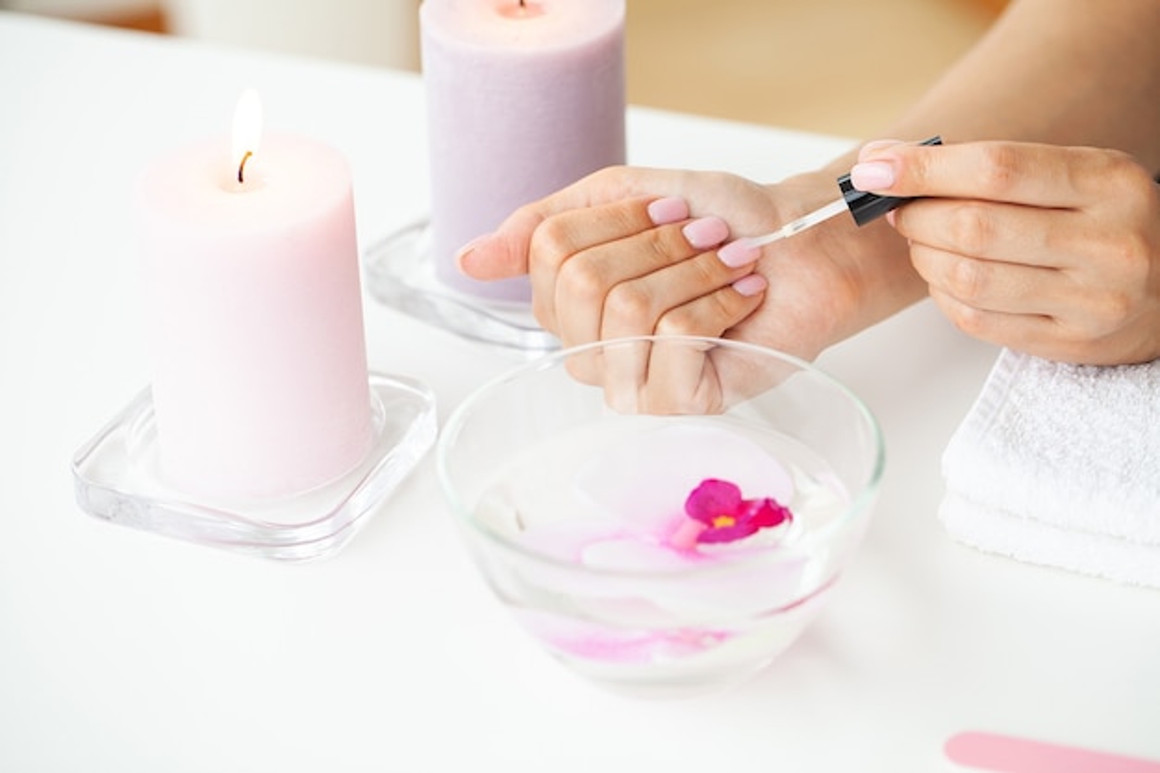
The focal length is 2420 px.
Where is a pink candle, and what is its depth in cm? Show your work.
Position in the image: (256, 316)
Edge pixels: (241, 126), (267, 497)
Size in pixels = √((267 − 241)² + (497 − 126)²) = 372 px
Actual size ≈ 11.5 cm
Depth = focal length × actual size ÷ size in pixels = 2420 × 11.5 ÷ 372 = 74.8 cm
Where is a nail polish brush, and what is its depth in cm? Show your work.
Position in the image: (838, 206)
Edge pixels: (749, 245), (942, 143)
Size in pixels = √((942 − 749)² + (245 − 143)²) = 218 px
Actual size ≈ 7.0 cm
Depth = focal length × actual size ÷ size in pixels = 2420 × 7.0 ÷ 218 = 77.7 cm
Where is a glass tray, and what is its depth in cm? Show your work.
Position in the image: (254, 521)
Edge pixels: (76, 499), (417, 462)
Size in pixels = √((417 − 76)² + (499 − 462)²) = 343 px
Actual size ≈ 11.0 cm
Depth = focal length × actual size ÷ size in pixels = 2420 × 11.0 ÷ 343 = 77.6 cm
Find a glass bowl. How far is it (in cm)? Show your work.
Position in the image: (662, 503)
Edge pixels: (451, 503), (870, 503)
Size in pixels = 870 − 451 = 419 px
Actual size ≈ 12.5 cm
Depth = focal length × actual size ÷ size in pixels = 2420 × 12.5 ÷ 419 = 72.2 cm
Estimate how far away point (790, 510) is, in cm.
72.0
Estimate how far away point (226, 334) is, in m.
0.74
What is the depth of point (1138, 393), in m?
0.78
